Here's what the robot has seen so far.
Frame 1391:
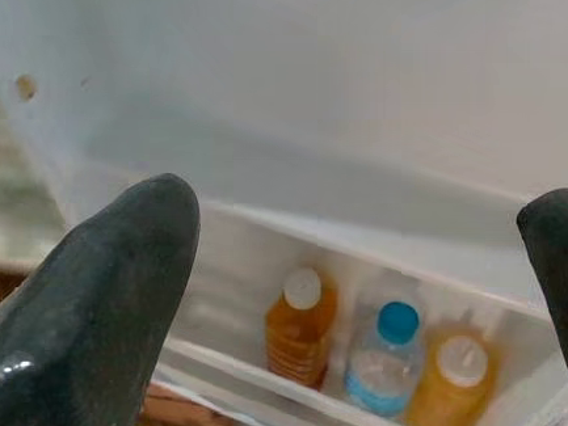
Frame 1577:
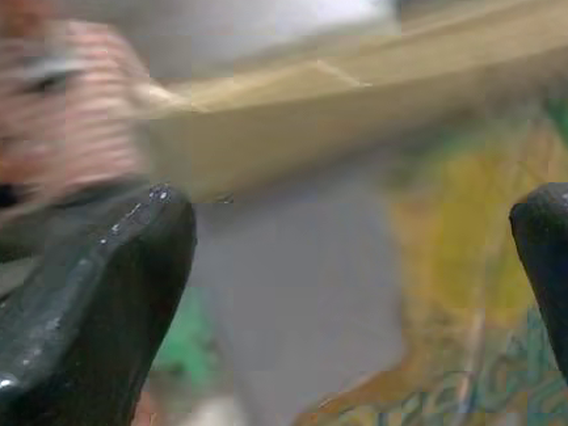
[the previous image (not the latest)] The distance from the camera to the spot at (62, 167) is 34.8 centimeters.
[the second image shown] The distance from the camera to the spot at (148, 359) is 8.6 centimeters.
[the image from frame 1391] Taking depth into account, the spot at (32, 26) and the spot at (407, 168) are 22.3 centimeters apart.
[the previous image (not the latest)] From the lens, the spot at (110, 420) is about 7.1 centimeters away.
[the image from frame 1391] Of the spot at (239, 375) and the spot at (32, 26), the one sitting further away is the spot at (239, 375).
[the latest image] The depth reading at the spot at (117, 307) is 7.3 centimeters.
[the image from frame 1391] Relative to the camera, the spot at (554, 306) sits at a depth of 8.9 centimeters.
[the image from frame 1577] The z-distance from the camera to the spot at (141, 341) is 8.1 centimeters.
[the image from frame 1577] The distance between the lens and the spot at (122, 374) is 7.6 centimeters.
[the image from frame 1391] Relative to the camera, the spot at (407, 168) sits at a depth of 31.1 centimeters.
